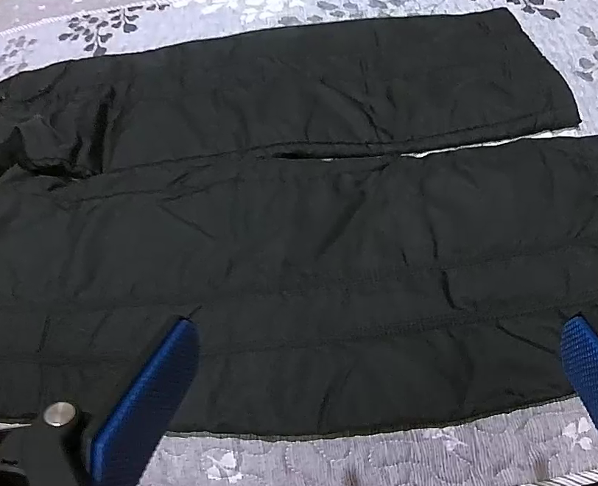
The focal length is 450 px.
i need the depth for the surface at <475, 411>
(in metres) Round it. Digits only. 0.24
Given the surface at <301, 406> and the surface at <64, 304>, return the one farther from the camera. surface at <64, 304>
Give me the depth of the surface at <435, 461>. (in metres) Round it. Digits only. 0.24
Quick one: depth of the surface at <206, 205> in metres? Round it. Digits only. 0.34
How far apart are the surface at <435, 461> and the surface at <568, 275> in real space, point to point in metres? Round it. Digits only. 0.15
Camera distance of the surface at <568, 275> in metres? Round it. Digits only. 0.26
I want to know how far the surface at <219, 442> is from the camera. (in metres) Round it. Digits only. 0.26
